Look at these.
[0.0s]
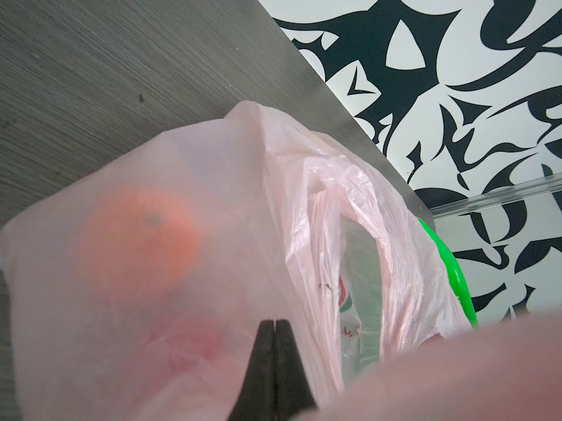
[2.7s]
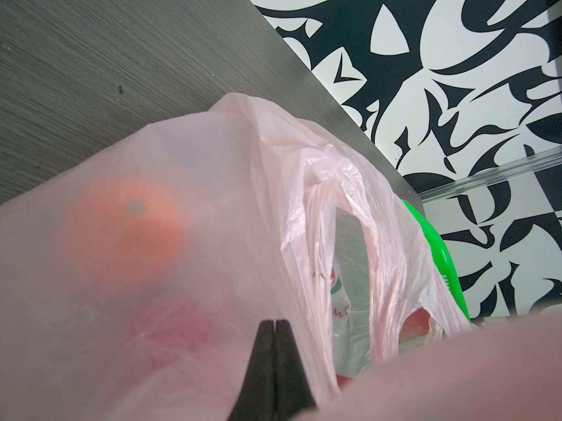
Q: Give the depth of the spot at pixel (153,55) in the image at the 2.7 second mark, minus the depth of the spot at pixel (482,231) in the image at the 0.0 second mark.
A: -560 millimeters.
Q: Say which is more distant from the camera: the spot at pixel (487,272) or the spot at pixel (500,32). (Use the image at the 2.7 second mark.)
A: The spot at pixel (487,272).
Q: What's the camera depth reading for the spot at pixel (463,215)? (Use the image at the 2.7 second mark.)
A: 832 millimeters.
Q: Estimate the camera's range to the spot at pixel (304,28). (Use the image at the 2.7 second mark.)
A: 490 millimeters.
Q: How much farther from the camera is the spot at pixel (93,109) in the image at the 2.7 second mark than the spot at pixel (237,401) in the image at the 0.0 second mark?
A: 129 millimeters.
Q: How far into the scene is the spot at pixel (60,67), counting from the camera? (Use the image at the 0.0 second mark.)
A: 175 millimeters.
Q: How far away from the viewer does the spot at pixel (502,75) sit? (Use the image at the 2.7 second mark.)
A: 555 millimeters.
